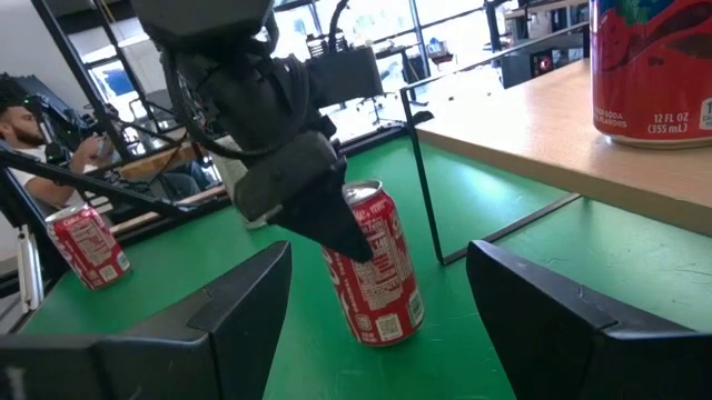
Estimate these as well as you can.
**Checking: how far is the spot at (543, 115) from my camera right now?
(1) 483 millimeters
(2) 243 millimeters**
2

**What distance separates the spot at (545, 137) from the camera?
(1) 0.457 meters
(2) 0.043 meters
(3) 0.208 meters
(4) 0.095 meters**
3

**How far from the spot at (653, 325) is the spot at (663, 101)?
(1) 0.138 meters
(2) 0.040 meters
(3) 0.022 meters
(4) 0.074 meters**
1

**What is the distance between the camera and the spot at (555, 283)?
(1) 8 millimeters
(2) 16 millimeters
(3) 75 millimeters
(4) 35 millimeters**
3

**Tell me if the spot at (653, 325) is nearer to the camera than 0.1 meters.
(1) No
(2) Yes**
2

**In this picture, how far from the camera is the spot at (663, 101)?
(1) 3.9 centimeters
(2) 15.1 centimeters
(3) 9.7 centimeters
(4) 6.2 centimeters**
2

